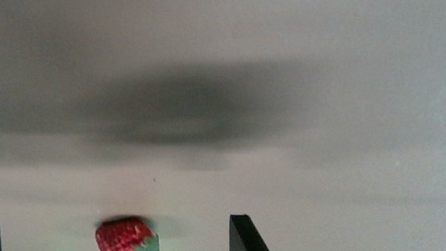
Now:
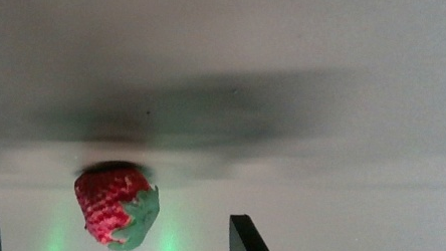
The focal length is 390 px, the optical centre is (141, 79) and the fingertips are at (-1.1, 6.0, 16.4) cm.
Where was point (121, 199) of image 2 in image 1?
[132, 242]
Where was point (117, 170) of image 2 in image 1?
[128, 221]
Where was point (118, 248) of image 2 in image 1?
out of view
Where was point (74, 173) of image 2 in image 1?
[94, 224]
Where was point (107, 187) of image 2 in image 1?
[122, 234]
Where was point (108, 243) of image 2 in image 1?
out of view
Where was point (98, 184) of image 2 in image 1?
[115, 232]
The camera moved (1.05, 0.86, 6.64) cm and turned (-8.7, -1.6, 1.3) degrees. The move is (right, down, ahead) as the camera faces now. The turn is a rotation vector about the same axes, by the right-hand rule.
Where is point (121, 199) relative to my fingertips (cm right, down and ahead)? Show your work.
In image 1: (132, 242)
Lens distortion: small
Without the rotation = (132, 242) rotated by (8.7, 1.6, -1.3) degrees = (146, 176)
Parallax in x = 146 - 121 = 25 px
Pixels from centre = 146 - 141 = 5 px
Depth = (focal length * move right - pixels from centre * move ahead) / parallax = (390 * 1.05 - 5 * 6.64) / 25 = (409.5 - 33.2) / 25 = 376.3 / 25 = 15.1 cm
Right of the camera = (x - centre x) * depth / focal length = (121 - 141) * 15.1 / 390 = -0.8 cm
Down from the camera = (y - centre y) * depth / focal length = (199 - 79) * 15.1 / 390 = 4.6 cm
From the fingertips = (right, down, depth) - fingertips = (-0.8, 4.6, 15.1) - (-1.1, 6.0, 16.4) = (0.3, -1.4, -1.3) cm
If I closed now, would that point be between the fingertips? maybe
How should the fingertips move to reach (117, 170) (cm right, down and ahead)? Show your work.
In image 1: (128, 221)
Lens distortion: small
Without the rotation = (128, 221) rotated by (8.7, 1.6, -1.3) degrees = (142, 157)
Parallax in x = 142 - 117 = 25 px
Pixels from centre = 142 - 141 = 1 px
Depth = (focal length * move right - pixels from centre * move ahead) / parallax = (390 * 1.05 - 1 * 6.64) / 25 = (409.5 - 6.64) / 25 = 402.86 / 25 = 16.1 cm
Right of the camera = (x - centre x) * depth / focal length = (117 - 141) * 16.1 / 390 = -1.0 cm
Down from the camera = (y - centre y) * depth / focal length = (170 - 79) * 16.1 / 390 = 3.8 cm
From the fingertips = (right, down, depth) - fingertips = (-1.0, 3.8, 16.1) - (-1.1, 6.0, 16.4) = (0.1, -2.2, -0.3) cm
If I closed now, would that point be between the fingertips? no
